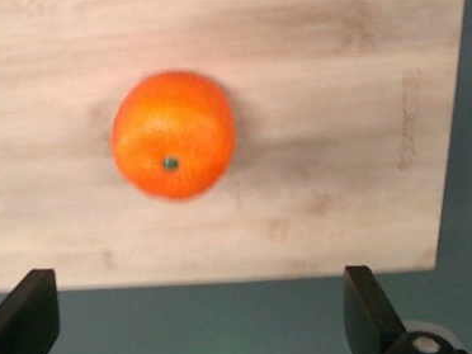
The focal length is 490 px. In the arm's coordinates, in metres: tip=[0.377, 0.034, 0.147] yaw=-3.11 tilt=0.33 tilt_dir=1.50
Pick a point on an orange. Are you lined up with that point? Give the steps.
Orange: pixel (174, 127)
Going straight down, the gripper lands at: (219, 155)
Offset right in the image ≈ -0.022 m
Offset up in the image ≈ 0.018 m
Image right, in the arm's axes = (cos(yaw), sin(yaw)) = (cos(-3.11), sin(-3.11)) = (-1.000, -0.032)
Image up, in the arm's axes = (-sin(yaw), cos(yaw)) = (0.032, -1.000)
Move = offset right × image right + offset up × image up = -0.022 × (-1.000, -0.032) + 0.018 × (0.032, -1.000) = (0.023, -0.017) m
Target = tip + move = (0.377, 0.034) + (0.023, -0.017) = (0.400, 0.017) m
Distance to move = √(0.023² + (-0.017)²) = 0.029 m
Lined up (within 0.02 m)? 0.029 ≥ 0.02, so no
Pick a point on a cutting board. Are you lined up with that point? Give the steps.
Cutting board: pixel (324, 22)
Going straight down, the gripper lands at: (219, 155)
Offset right in the image ≈ 0.057 m
Offset up in the image ≈ 0.058 m
Image right, in the arm's axes = (cos(yaw), sin(yaw)) = (cos(-3.11), sin(-3.11)) = (-1.000, -0.032)
Image up, in the arm's axes = (-sin(yaw), cos(yaw)) = (0.032, -1.000)
Move = offset right × image right + offset up × image up = 0.057 × (-1.000, -0.032) + 0.058 × (0.032, -1.000) = (-0.055, -0.060) m
Target = tip + move = (0.377, 0.034) + (-0.055, -0.060) = (0.322, -0.026) m
Distance to move = √((-0.055)² + (-0.060)²) = 0.081 m
Lined up (within 0.02 m)? 0.081 ≥ 0.02, so no
